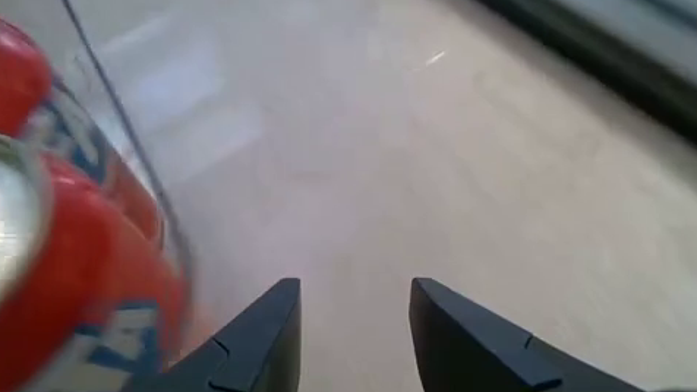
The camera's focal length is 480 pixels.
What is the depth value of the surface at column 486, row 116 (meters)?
0.267 meters

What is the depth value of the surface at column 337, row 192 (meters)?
0.244 meters

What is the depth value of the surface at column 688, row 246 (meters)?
0.222 meters

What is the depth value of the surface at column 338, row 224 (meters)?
0.233 meters

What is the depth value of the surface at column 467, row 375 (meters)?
0.075 meters

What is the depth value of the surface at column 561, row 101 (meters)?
0.271 meters

